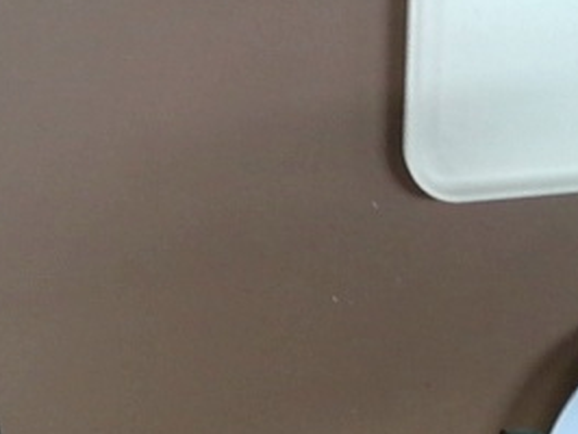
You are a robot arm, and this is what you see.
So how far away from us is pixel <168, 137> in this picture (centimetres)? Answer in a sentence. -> Pixel <168, 137> appears at a camera distance of 43.9 cm.
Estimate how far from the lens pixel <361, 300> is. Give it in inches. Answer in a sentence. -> The camera sees pixel <361, 300> at a depth of 19.6 in.
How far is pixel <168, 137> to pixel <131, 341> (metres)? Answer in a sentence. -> Taking depth into account, pixel <168, 137> and pixel <131, 341> are 0.117 m apart.
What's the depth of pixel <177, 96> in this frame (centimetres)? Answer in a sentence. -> The distance from the camera to pixel <177, 96> is 43.3 cm.
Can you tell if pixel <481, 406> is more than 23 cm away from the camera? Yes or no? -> Yes
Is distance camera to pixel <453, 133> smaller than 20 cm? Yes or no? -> No
